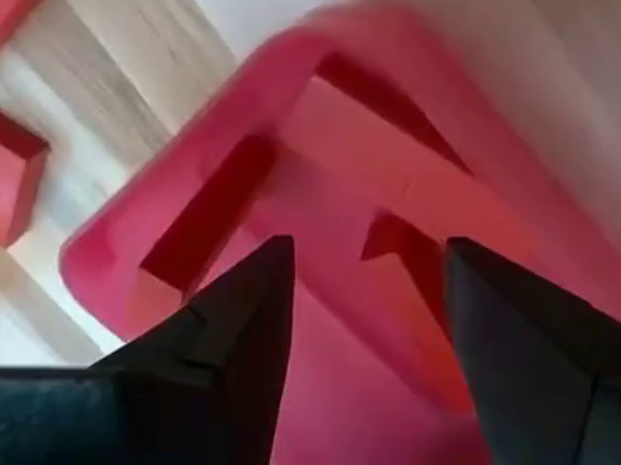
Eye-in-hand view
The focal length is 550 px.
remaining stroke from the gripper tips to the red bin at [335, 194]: 9 centimeters
